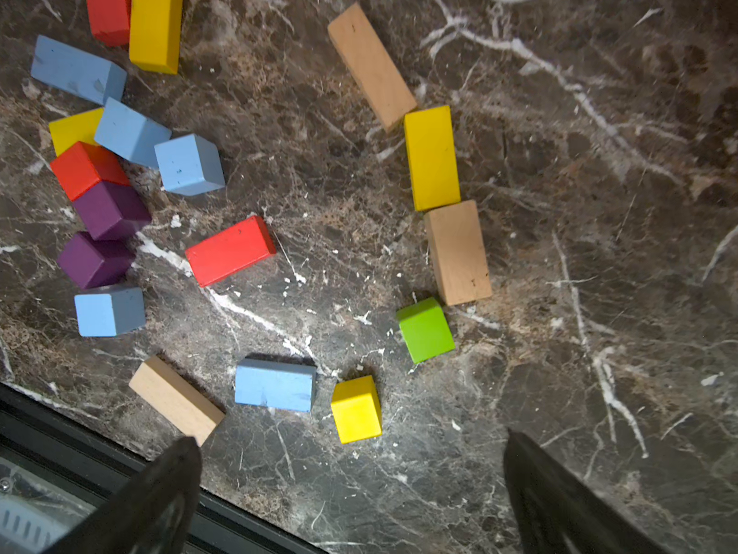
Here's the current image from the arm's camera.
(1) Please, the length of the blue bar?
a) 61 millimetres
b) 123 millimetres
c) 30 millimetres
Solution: a) 61 millimetres
